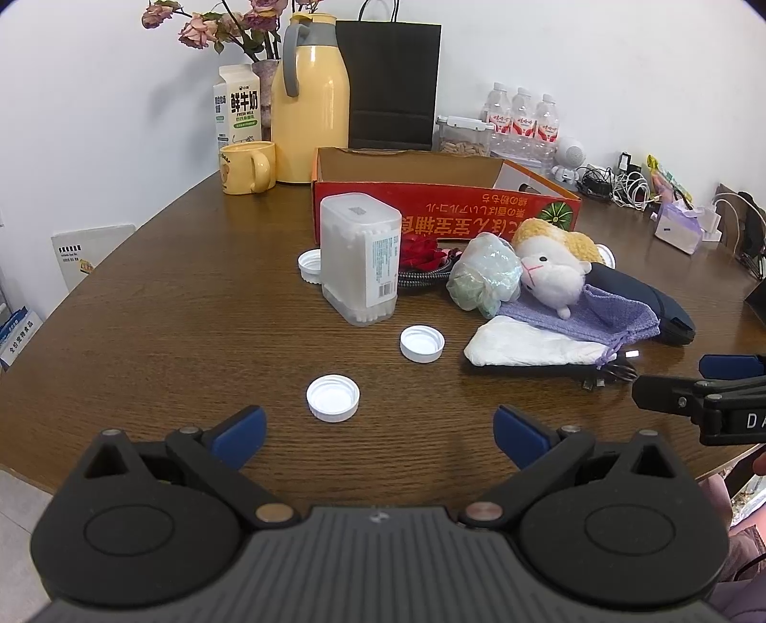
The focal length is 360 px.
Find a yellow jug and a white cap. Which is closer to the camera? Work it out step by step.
Yellow jug: at (309, 89), depth ≈ 48.0 cm
White cap: at (333, 394), depth ≈ 20.1 cm
Depths: 20.1 < 48.0
Answer: white cap
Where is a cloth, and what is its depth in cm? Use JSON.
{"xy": [613, 321], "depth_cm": 24.2}
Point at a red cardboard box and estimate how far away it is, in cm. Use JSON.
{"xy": [445, 195], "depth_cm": 35.6}
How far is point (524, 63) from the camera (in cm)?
63.6
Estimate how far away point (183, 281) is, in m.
0.311
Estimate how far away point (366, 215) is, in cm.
23.4
